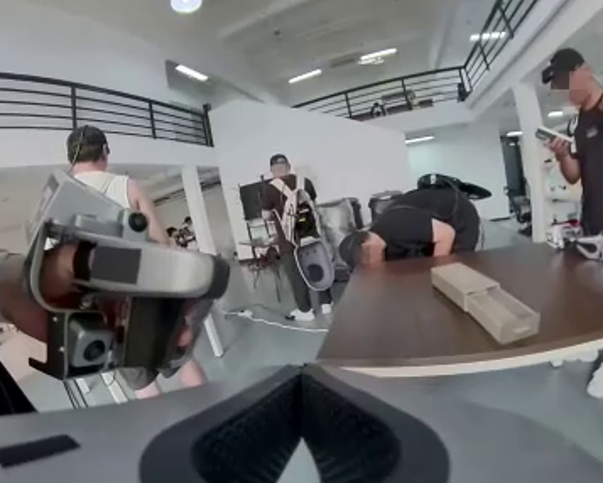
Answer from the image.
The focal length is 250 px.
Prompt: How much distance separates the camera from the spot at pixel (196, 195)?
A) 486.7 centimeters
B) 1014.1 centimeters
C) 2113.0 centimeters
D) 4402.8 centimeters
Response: A)

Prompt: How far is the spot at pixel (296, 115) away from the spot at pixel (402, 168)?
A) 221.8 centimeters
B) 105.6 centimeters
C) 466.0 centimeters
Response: A)

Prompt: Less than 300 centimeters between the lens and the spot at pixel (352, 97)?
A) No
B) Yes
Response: A)

